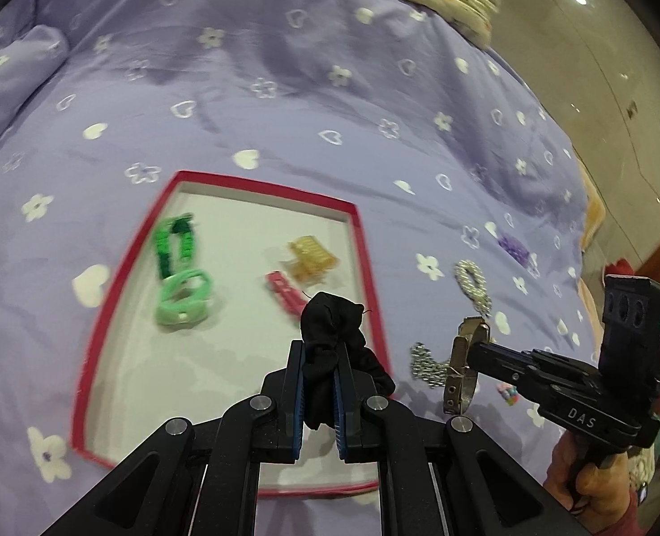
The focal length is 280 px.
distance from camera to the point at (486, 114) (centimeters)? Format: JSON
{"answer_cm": 48.2}
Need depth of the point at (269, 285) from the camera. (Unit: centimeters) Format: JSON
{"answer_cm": 24.2}
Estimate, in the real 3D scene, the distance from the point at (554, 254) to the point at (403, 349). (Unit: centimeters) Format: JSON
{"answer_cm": 72.2}
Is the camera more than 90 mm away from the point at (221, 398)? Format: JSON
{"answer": true}
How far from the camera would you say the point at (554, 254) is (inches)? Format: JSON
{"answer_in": 24.6}
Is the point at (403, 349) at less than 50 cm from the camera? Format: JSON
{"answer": true}
